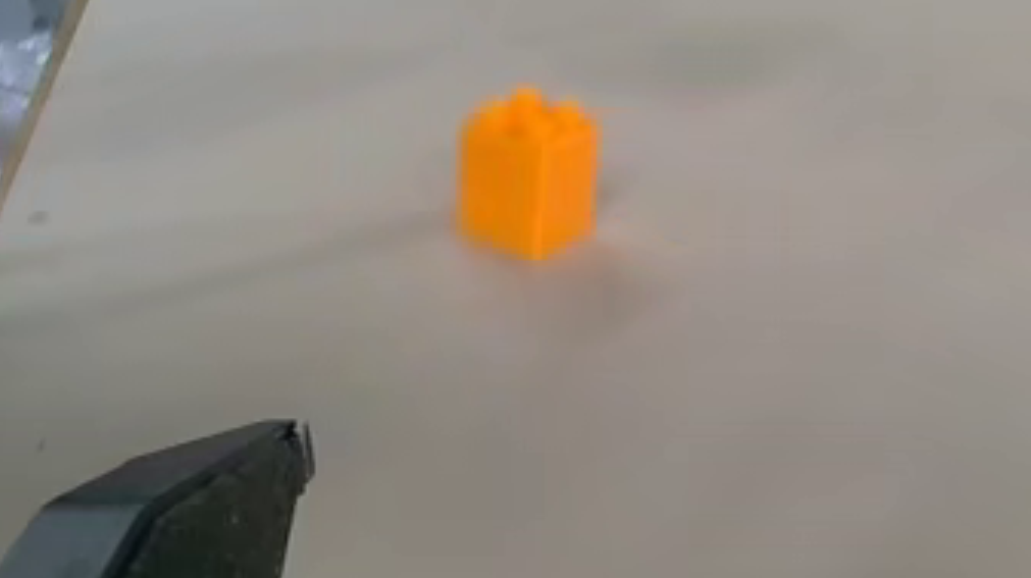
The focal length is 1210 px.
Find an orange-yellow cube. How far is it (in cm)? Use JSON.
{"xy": [527, 172], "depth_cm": 35.8}
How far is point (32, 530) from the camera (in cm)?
7.4
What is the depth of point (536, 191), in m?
0.359
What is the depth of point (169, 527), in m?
0.075
